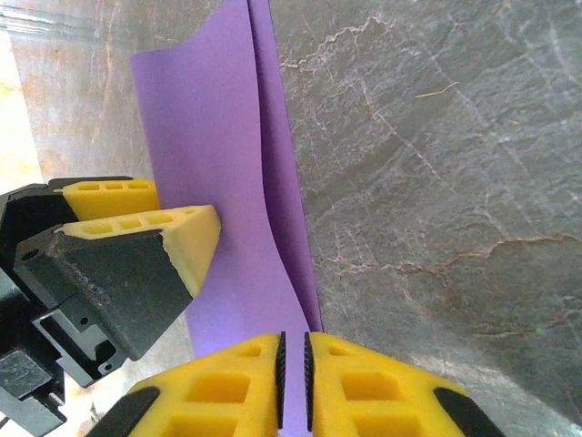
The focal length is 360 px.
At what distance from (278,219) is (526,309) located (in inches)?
3.40

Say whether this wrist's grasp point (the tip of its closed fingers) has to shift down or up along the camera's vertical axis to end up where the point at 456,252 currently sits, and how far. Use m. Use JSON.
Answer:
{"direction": "up", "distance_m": 0.026}

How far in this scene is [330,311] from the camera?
0.128 metres

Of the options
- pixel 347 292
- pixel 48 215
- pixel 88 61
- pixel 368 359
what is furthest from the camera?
pixel 88 61

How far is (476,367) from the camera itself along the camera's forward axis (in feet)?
0.299

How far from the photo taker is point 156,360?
0.294m

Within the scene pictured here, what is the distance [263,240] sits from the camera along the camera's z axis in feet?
0.493

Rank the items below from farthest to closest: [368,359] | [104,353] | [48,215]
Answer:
[48,215] → [104,353] → [368,359]

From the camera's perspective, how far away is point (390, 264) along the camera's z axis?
0.106 m

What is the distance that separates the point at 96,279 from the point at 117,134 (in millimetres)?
173

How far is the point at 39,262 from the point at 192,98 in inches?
3.80

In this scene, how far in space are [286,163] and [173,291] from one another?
0.232ft

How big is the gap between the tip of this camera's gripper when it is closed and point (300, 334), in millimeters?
50

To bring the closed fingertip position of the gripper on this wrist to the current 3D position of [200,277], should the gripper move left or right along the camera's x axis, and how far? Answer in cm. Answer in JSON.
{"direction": "left", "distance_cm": 4.1}

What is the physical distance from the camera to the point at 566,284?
74 millimetres

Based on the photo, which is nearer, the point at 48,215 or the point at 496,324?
the point at 496,324

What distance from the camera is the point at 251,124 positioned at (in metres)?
0.142

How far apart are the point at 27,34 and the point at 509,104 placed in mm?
596

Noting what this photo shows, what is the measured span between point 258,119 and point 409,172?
6.7cm

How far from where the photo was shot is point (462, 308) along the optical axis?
0.092m

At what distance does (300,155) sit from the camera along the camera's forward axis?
4.94 inches

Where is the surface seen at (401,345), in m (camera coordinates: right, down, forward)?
(0.032, 0.039, 0.108)

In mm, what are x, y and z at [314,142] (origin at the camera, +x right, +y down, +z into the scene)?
(7, -25, 120)

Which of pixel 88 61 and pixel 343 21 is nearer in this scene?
pixel 343 21

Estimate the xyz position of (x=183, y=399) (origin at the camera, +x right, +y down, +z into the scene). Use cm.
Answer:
(-2.0, 3.2, 6.2)

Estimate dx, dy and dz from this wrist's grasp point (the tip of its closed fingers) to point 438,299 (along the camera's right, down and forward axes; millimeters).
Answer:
(39, -12, 3)

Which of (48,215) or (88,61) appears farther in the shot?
(88,61)
